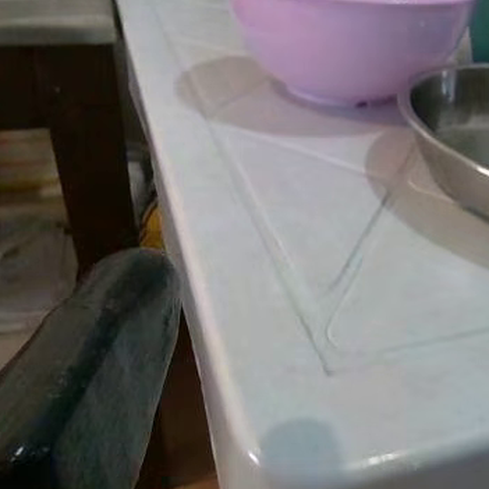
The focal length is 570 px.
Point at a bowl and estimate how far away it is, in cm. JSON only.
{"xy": [343, 29], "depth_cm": 26.9}
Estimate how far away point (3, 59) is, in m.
0.432
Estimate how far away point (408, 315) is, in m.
0.177
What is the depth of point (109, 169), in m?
0.526
